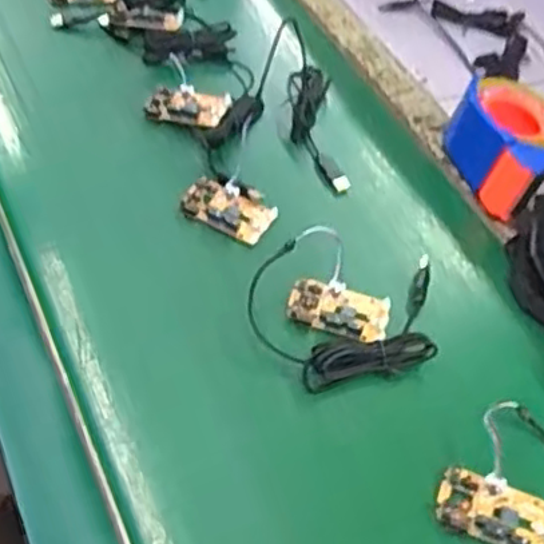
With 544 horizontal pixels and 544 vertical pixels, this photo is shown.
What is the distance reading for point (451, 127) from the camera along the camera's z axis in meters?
0.791

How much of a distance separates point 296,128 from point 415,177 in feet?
0.408

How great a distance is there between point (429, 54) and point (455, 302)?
1.364 ft

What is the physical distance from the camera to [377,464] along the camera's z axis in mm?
554

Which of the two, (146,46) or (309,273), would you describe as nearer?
(309,273)

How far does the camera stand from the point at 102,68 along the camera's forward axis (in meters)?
0.847

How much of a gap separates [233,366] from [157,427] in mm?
75

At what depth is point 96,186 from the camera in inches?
33.62

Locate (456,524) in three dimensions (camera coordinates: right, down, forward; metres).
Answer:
(0.124, 0.170, 0.526)

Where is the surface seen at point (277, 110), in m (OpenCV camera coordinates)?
(0.005, -0.162, 0.786)

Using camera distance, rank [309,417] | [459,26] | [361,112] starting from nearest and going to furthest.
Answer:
[309,417] < [361,112] < [459,26]

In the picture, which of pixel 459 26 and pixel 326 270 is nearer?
pixel 326 270

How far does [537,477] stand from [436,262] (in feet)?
0.664

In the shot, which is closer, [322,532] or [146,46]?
[322,532]

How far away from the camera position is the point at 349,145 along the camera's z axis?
77.2 centimetres

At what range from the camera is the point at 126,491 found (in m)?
0.506

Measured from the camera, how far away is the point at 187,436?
569 mm

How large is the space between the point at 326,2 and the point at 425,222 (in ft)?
1.243

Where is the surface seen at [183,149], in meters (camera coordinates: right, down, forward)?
(-0.086, -0.120, 0.758)

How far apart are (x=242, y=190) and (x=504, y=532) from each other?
13.83 inches

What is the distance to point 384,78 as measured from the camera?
0.858 m

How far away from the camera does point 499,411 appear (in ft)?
1.912

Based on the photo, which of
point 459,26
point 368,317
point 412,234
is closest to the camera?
point 368,317
